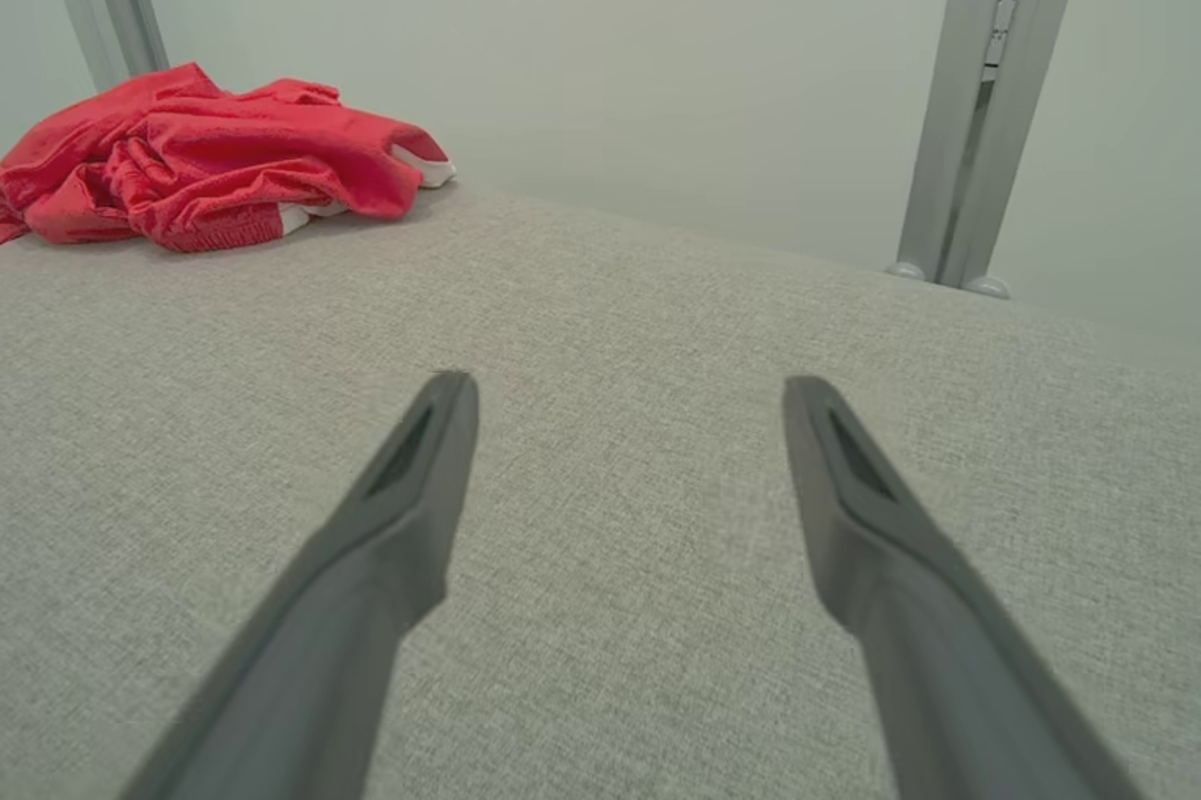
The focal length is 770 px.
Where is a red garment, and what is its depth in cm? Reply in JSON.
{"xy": [174, 160], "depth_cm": 41.9}
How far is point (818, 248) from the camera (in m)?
0.72
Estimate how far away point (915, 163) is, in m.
0.65
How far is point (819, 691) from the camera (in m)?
0.20
